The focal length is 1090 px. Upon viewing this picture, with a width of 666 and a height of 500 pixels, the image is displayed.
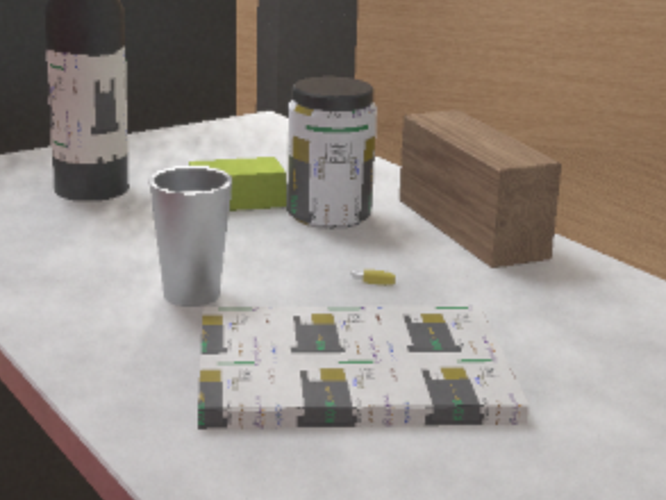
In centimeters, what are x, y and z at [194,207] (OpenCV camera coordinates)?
(-10.6, -3.3, 83.3)

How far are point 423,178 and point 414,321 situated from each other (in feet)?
0.847

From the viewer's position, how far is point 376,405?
71.9 centimetres

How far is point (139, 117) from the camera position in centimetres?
141.9

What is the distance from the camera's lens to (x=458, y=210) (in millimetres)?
1005

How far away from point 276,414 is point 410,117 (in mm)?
445

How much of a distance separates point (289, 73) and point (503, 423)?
70.40 inches

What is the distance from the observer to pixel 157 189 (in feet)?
2.741

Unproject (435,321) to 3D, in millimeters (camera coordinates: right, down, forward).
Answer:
(78, 54, 835)

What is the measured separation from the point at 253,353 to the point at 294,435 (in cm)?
8.7

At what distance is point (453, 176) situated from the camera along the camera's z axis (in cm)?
100.4

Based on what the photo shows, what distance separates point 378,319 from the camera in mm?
835

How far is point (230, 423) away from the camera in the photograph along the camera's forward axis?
0.713 m

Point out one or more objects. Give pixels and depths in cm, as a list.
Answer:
- book (353, 369): 76.3 cm
- bottle (87, 64): 103.1 cm
- block (480, 187): 96.2 cm
- jar (330, 153): 100.4 cm

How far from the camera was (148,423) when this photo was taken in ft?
2.350
